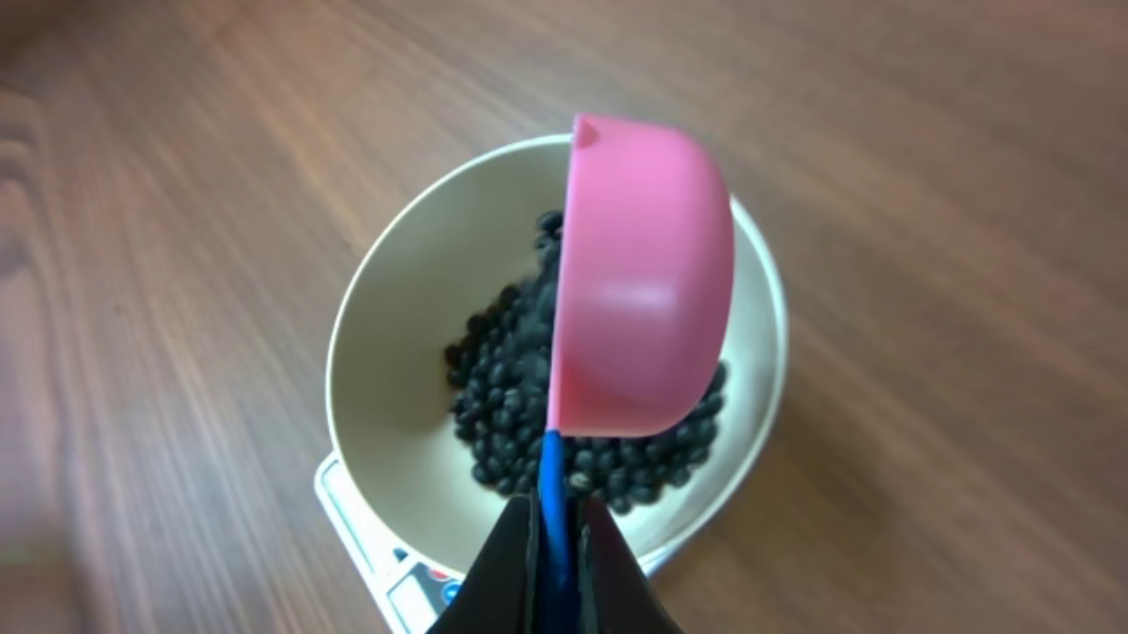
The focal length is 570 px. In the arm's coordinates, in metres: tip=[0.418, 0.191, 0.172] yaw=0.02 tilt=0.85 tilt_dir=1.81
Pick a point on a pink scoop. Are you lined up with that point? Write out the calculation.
Pink scoop: at (644, 296)
Spot straight below the gripper: (641, 541)
Gap right in the image ≈ 0.018 m
Gap up in the image ≈ 0.036 m
Image right, in the arm's axes = (cos(yaw), sin(yaw)) = (cos(0.02), sin(0.02)) = (1.000, 0.020)
Image up, in the arm's axes = (-sin(yaw), cos(yaw)) = (-0.020, 1.000)
Move = gap right · image right + gap up · image up = 0.018 · (1.000, 0.020) + 0.036 · (-0.020, 1.000) = (0.017, 0.036) m
Target = tip + move = (0.418, 0.191) + (0.017, 0.036) = (0.435, 0.227) m
Distance to move = √(0.017² + 0.036²) = 0.040 m
Lined up (within 0.02 m)? 0.040 ≥ 0.02, so no
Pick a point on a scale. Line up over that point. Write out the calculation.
Scale: at (413, 590)
Spot straight below the gripper: (641, 541)
Gap right in the image ≈ -0.114 m
Gap up in the image ≈ -0.021 m
Image right, in the arm's axes = (cos(yaw), sin(yaw)) = (cos(0.02), sin(0.02)) = (1.000, 0.020)
Image up, in the arm's axes = (-sin(yaw), cos(yaw)) = (-0.020, 1.000)
Move = gap right · image right + gap up · image up = -0.114 · (1.000, 0.020) + (-0.021) · (-0.020, 1.000) = (-0.114, -0.023) m
Target = tip + move = (0.418, 0.191) + (-0.114, -0.023) = (0.304, 0.168) m
Distance to move = √((-0.114)² + (-0.023)²) = 0.116 m
Lined up already (within 0.02 m)? 0.116 ≥ 0.02, so no
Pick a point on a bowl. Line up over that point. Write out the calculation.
Bowl: at (452, 252)
Spot straight below the gripper: (641, 541)
Gap right in the image ≈ -0.079 m
Gap up in the image ≈ 0.122 m
Image right, in the arm's axes = (cos(yaw), sin(yaw)) = (cos(0.02), sin(0.02)) = (1.000, 0.020)
Image up, in the arm's axes = (-sin(yaw), cos(yaw)) = (-0.020, 1.000)
Move = gap right · image right + gap up · image up = -0.079 · (1.000, 0.020) + 0.122 · (-0.020, 1.000) = (-0.081, 0.120) m
Target = tip + move = (0.418, 0.191) + (-0.081, 0.120) = (0.337, 0.311) m
Distance to move = √((-0.081)² + 0.120²) = 0.145 m
Lined up already (within 0.02 m)? 0.145 ≥ 0.02, so no
